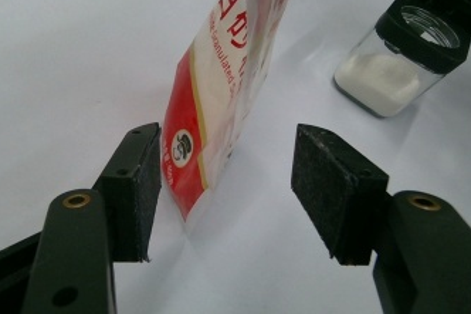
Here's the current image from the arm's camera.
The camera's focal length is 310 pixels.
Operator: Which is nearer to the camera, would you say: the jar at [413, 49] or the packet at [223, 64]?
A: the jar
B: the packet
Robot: B
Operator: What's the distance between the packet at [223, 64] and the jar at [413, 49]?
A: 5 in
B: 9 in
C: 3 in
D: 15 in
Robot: B
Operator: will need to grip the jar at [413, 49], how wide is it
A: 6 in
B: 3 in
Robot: B
